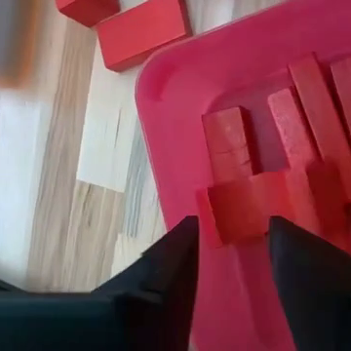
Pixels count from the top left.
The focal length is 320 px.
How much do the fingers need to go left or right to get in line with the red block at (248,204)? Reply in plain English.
Maybe 1.1 cm to the right.
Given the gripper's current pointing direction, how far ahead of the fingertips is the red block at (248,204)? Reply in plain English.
3.9 cm.
